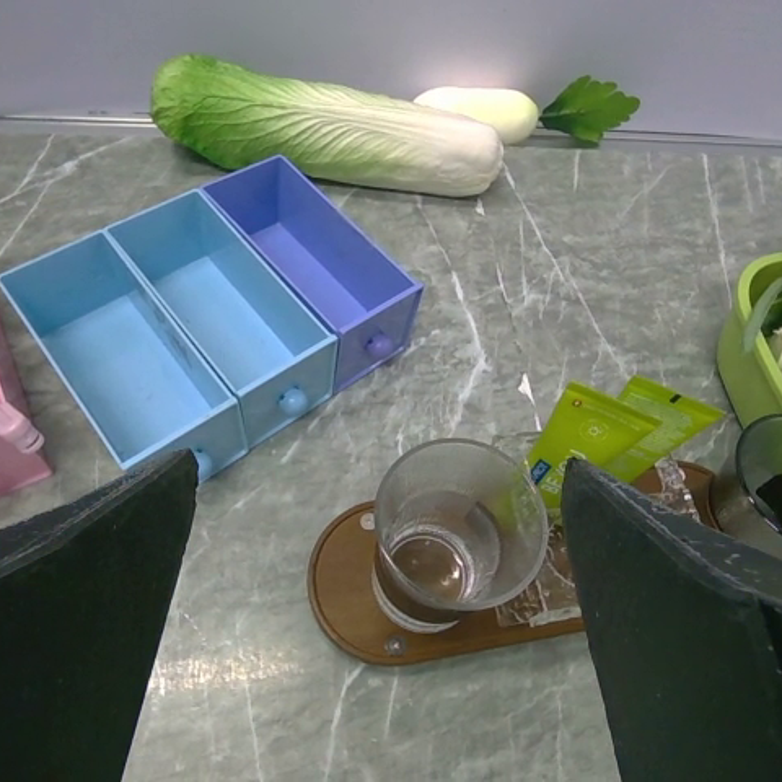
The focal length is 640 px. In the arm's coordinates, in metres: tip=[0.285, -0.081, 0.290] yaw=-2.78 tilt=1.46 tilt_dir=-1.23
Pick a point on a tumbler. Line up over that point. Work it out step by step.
Tumbler: pixel (455, 528)
Spot straight below the gripper: (322, 672)
Error right in the image ≈ 0.068 m
Error up in the image ≈ 0.069 m
Image right, in the arm's axes = (cos(yaw), sin(yaw)) = (cos(-2.78), sin(-2.78)) = (-0.935, -0.354)
Image up, in the arm's axes = (-sin(yaw), cos(yaw)) = (0.354, -0.935)
Move = error right × image right + error up × image up = 0.068 × (-0.935, -0.354) + 0.069 × (0.354, -0.935) = (-0.039, -0.089) m
Target = tip + move = (0.285, -0.081) + (-0.039, -0.089) = (0.246, -0.170) m
Length of the move = √((-0.039)² + (-0.089)²) = 0.097 m
Lined up before moving (within 0.02 m)? 0.097 ≥ 0.02, so no
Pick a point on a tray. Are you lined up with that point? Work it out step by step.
Tray: pixel (349, 595)
Spot straight below the gripper: (322, 672)
Error right in the image ≈ 0.012 m
Error up in the image ≈ 0.039 m
Image right, in the arm's axes = (cos(yaw), sin(yaw)) = (cos(-2.78), sin(-2.78)) = (-0.935, -0.354)
Image up, in the arm's axes = (-sin(yaw), cos(yaw)) = (0.354, -0.935)
Move = error right × image right + error up × image up = 0.012 × (-0.935, -0.354) + 0.039 × (0.354, -0.935) = (0.003, -0.041) m
Target = tip + move = (0.285, -0.081) + (0.003, -0.041) = (0.288, -0.122) m
Length of the move = √(0.003² + (-0.041)²) = 0.041 m
Lined up (within 0.02 m)? 0.041 ≥ 0.02, so no
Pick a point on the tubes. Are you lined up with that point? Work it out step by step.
Tubes: pixel (601, 430)
Spot straight below the gripper: (322, 672)
Error right in the image ≈ 0.120 m
Error up in the image ≈ 0.087 m
Image right, in the arm's axes = (cos(yaw), sin(yaw)) = (cos(-2.78), sin(-2.78)) = (-0.935, -0.354)
Image up, in the arm's axes = (-sin(yaw), cos(yaw)) = (0.354, -0.935)
Move = error right × image right + error up × image up = 0.120 × (-0.935, -0.354) + 0.087 × (0.354, -0.935) = (-0.081, -0.124) m
Target = tip + move = (0.285, -0.081) + (-0.081, -0.124) = (0.204, -0.205) m
Length of the move = √((-0.081)² + (-0.124)²) = 0.148 m
Lined up (within 0.02 m)? 0.148 ≥ 0.02, so no
